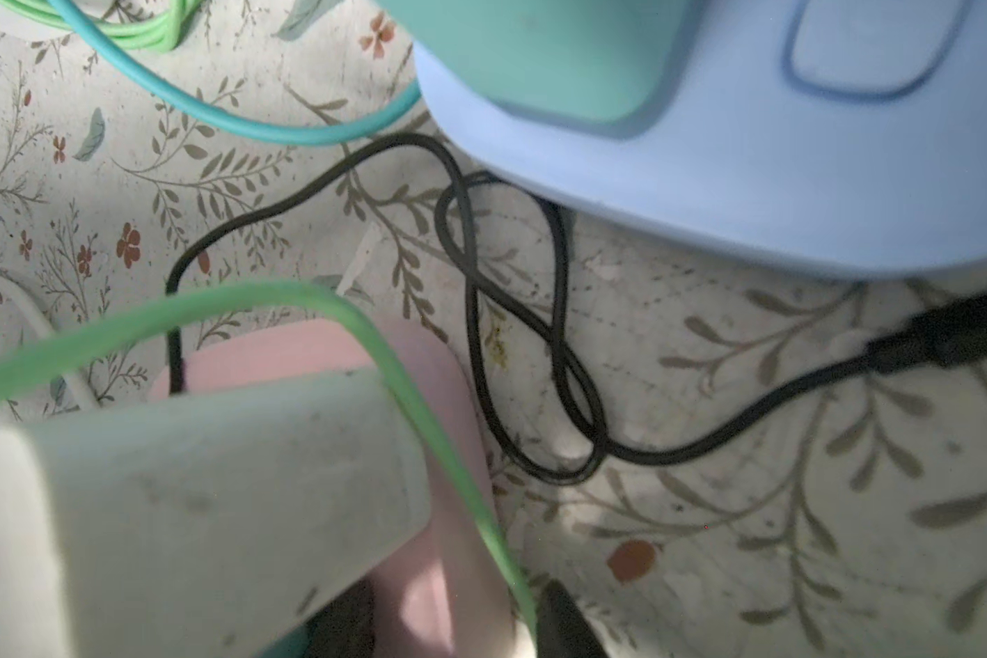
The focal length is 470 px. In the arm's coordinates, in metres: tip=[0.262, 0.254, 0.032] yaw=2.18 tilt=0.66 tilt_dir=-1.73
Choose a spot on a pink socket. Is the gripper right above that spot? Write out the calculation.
Pink socket: at (433, 584)
Spot straight below the gripper: (452, 607)
Offset right in the image ≈ 0.001 m
Offset up in the image ≈ 0.009 m
Image right, in the arm's axes = (cos(yaw), sin(yaw)) = (cos(2.18), sin(2.18)) = (-0.572, 0.820)
Image up, in the arm's axes = (-sin(yaw), cos(yaw)) = (-0.820, -0.572)
Move = offset right × image right + offset up × image up = 0.001 × (-0.572, 0.820) + 0.009 × (-0.820, -0.572) = (-0.008, -0.004) m
New position = tip + move = (0.262, 0.254) + (-0.008, -0.004) = (0.254, 0.250) m
Distance to move = √((-0.008)² + (-0.004)²) = 0.009 m
Lined up (within 0.02 m)? 0.009 < 0.02, so yes
